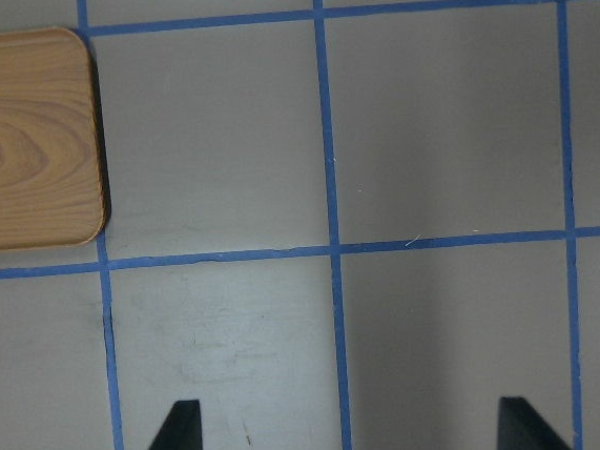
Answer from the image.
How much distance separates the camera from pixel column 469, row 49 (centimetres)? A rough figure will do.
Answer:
49 cm
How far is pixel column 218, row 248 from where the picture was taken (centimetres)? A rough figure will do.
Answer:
51 cm
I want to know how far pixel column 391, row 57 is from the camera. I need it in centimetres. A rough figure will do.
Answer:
49 cm
